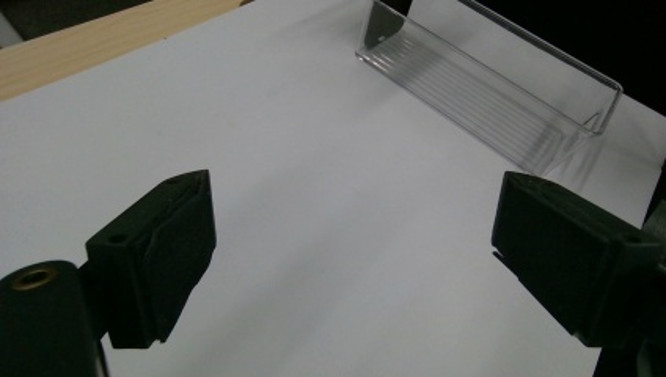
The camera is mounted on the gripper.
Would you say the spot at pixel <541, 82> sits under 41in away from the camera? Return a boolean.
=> True
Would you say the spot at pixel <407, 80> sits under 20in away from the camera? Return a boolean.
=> True
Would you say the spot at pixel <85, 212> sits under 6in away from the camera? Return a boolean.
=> False
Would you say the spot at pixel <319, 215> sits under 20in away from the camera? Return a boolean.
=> True
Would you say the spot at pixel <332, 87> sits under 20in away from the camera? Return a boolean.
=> True
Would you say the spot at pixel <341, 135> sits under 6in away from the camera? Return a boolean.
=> False
